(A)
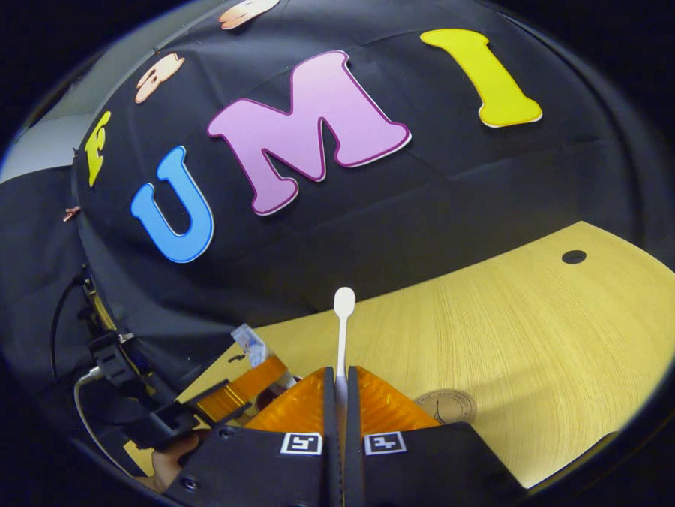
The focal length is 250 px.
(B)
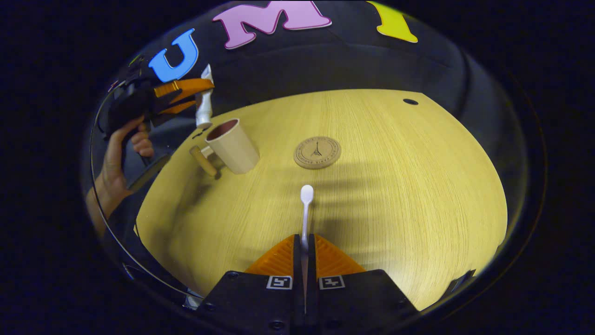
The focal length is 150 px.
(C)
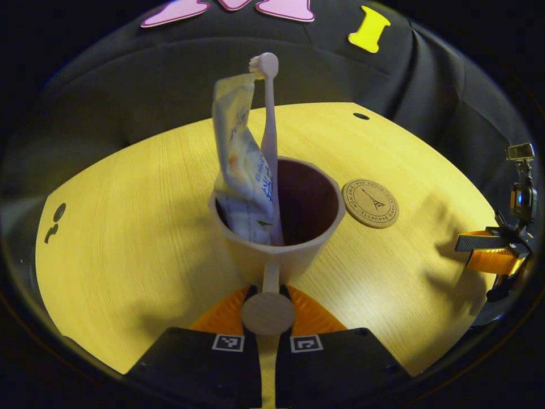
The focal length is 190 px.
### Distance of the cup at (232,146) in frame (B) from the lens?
9.4 in

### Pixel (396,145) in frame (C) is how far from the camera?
13.9 in

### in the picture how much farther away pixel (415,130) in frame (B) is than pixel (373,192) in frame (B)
2.1 in

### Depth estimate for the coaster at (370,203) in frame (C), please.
8.9 in

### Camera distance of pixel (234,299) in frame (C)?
3.9 in

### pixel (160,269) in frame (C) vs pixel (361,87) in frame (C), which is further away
pixel (361,87) in frame (C)

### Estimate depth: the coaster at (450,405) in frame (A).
7.6 in

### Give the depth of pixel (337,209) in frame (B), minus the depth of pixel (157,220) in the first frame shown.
-14.4 in

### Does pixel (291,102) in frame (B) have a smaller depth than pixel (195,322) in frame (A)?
yes

